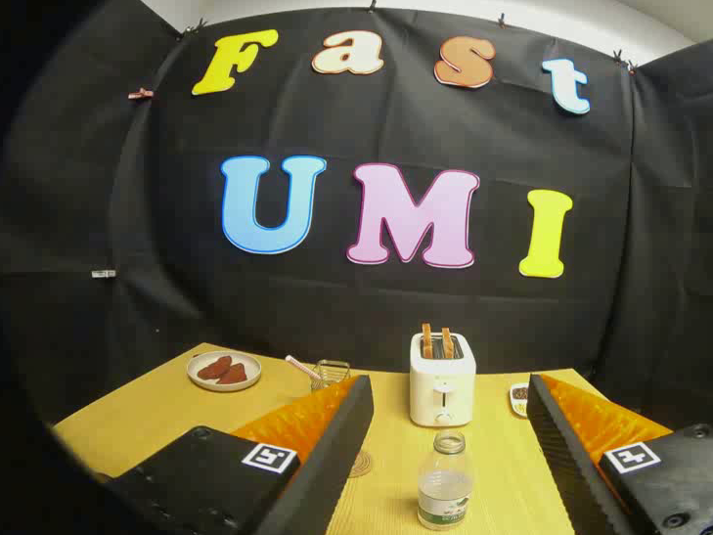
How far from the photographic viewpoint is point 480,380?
2.402 feet

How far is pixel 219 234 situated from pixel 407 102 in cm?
69.5

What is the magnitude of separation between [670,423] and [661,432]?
3.553ft

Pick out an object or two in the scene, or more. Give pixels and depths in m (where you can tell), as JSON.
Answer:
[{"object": "worktop", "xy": [136, 422]}, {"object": "white toaster", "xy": [442, 378], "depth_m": 0.511}]

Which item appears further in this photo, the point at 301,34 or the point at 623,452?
the point at 301,34

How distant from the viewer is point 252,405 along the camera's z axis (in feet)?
2.086

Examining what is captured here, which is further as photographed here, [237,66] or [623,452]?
[237,66]

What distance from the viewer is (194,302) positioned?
97.3 centimetres

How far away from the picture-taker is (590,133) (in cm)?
72.9

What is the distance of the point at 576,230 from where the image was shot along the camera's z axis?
774 mm

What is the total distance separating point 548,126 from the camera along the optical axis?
74.9 cm

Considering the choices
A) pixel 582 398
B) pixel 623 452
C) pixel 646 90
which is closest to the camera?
pixel 623 452

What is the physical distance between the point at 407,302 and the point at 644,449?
31.64 inches

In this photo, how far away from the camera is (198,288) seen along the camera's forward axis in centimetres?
94.8

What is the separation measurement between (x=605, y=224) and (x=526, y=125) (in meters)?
0.439

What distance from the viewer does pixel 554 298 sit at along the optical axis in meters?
0.802

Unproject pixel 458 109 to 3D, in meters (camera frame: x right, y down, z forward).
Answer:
(0.260, -0.524, 0.781)

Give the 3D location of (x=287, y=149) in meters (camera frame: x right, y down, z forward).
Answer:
(-0.220, -0.376, 0.856)
